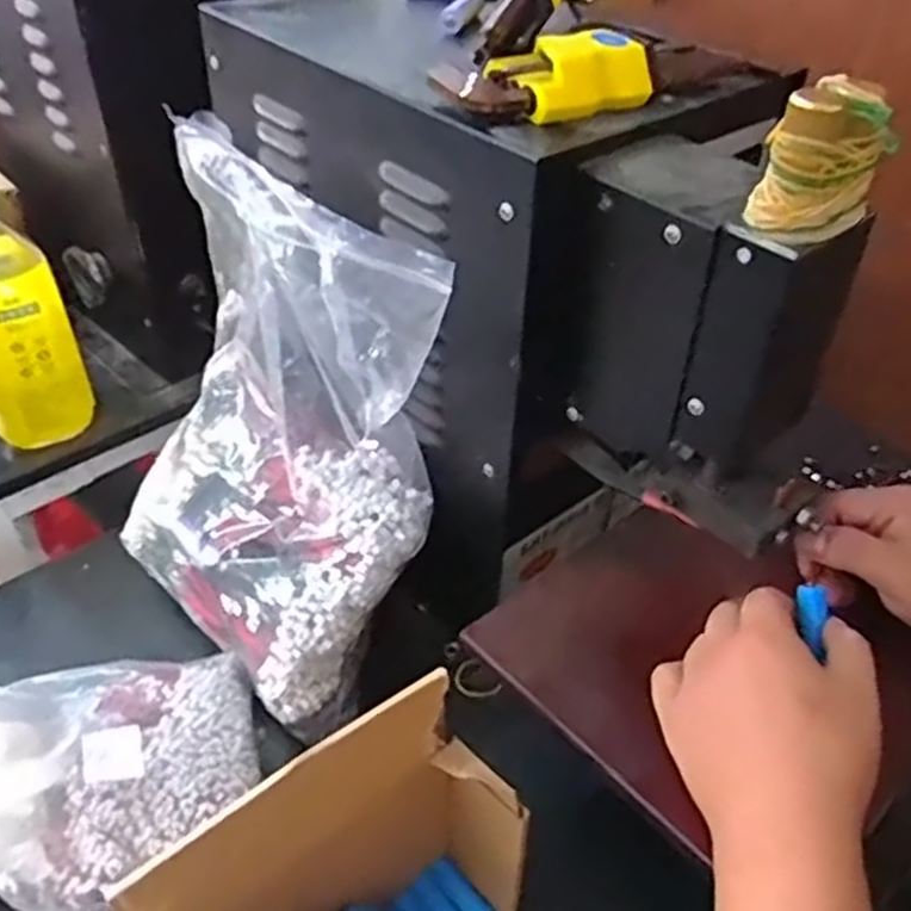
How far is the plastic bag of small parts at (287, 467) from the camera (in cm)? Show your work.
Edge pixels: (175, 119), (316, 740)
Physical span ≈ 41.5 cm
Span in the image = √((316 - 175)² + (740 - 119)²) = 637 px
Focal length ≈ 880 px
Distance = focal length · physical span / span in the image = 880 · 41.5 / 637 = 57.3 cm
